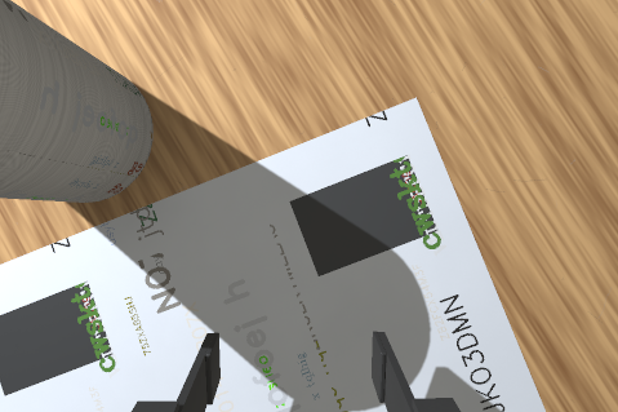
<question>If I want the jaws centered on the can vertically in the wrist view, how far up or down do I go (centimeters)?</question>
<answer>Up 10.8 cm.</answer>
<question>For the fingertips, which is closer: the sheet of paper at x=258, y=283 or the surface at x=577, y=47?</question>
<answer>The sheet of paper.</answer>
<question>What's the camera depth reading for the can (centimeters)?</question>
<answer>11.6 cm.</answer>
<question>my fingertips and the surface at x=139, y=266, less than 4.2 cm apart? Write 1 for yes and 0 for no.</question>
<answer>0</answer>
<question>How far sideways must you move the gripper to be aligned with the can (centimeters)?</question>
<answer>Left 8.6 cm.</answer>
